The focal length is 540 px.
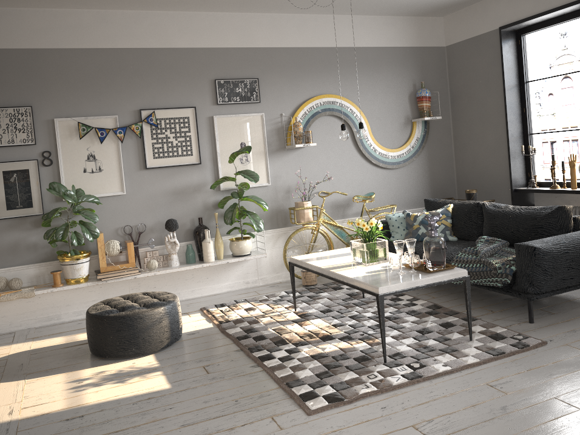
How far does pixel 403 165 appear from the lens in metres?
6.62

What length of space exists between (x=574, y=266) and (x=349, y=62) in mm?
3433

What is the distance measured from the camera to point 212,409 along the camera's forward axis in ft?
10.2

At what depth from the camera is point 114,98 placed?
208 inches

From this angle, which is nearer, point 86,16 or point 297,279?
point 86,16

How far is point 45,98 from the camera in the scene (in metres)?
5.03

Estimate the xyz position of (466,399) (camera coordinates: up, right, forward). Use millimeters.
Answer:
(-972, 948, 2959)

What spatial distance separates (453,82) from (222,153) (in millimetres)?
3179

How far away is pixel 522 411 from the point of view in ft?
9.13

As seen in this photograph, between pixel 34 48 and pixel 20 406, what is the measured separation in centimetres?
327

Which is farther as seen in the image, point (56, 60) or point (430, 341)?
point (56, 60)

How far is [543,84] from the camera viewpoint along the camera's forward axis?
41846 mm

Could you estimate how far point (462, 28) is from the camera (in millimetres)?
6487

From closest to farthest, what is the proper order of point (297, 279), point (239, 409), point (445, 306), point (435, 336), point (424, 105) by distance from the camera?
point (239, 409), point (435, 336), point (445, 306), point (297, 279), point (424, 105)

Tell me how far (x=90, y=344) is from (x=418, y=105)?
461cm

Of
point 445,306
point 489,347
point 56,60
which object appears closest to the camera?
point 489,347

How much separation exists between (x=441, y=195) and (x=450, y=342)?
3472mm

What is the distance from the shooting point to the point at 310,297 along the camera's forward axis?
523 centimetres

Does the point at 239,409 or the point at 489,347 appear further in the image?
the point at 489,347

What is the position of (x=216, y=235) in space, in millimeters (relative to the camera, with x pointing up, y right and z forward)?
(-185, -760, 5554)

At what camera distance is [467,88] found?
6.56m

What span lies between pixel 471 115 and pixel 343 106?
1.64 m

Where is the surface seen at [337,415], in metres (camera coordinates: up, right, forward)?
(-1.04, 0.25, 2.91)
